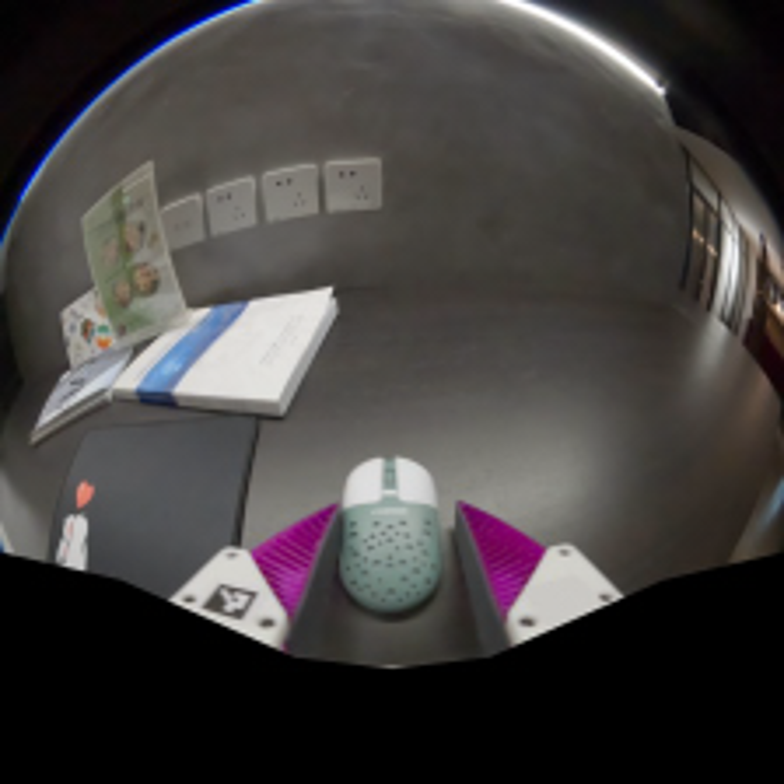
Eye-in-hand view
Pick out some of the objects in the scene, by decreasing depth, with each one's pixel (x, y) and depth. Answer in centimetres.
- white wall socket: [351, 187]; 39.6 cm
- white wall socket: [288, 194]; 38.6 cm
- white wall socket: [232, 204]; 37.4 cm
- white wall socket: [183, 222]; 36.7 cm
- white book: [250, 355]; 31.8 cm
- green and white computer mouse: [390, 558]; 14.9 cm

